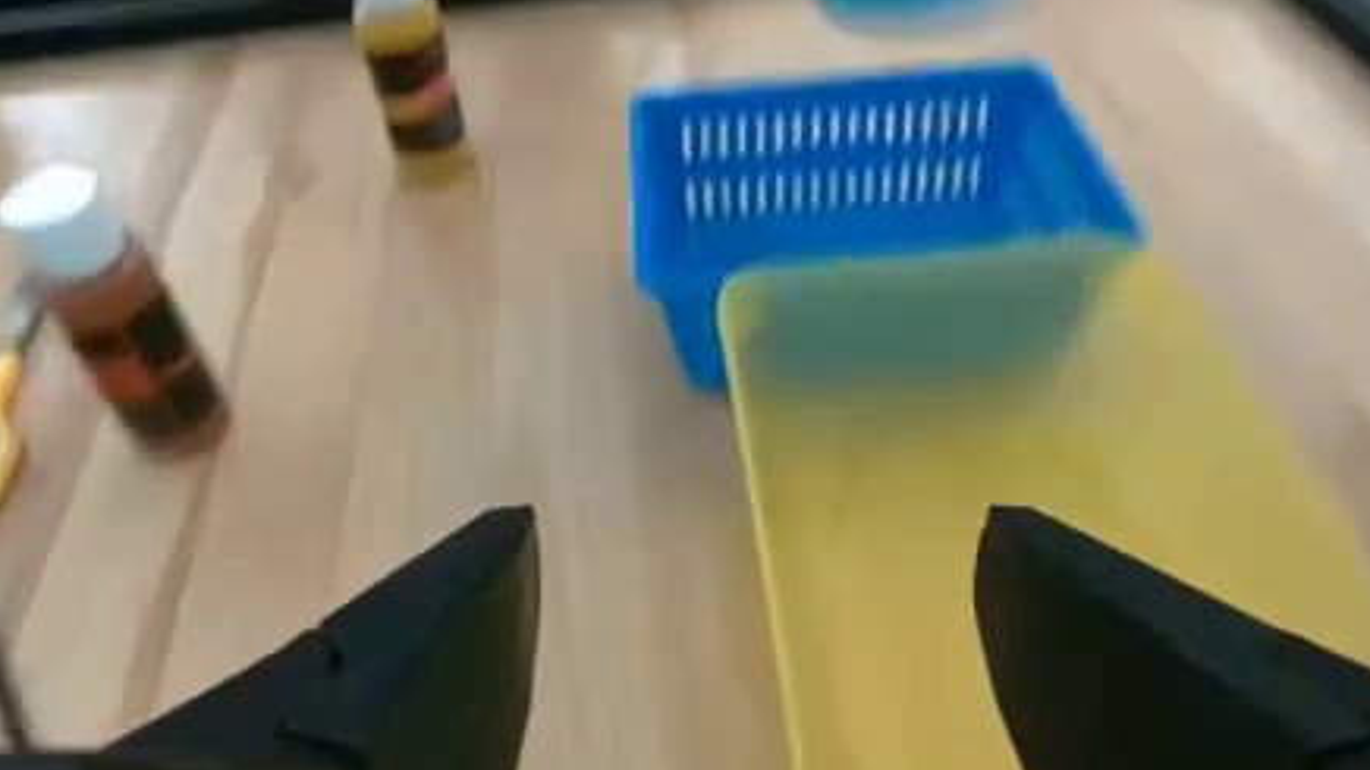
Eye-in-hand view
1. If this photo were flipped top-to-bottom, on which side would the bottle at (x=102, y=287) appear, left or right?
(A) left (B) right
A
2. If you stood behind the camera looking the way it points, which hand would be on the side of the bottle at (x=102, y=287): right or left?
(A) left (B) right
A
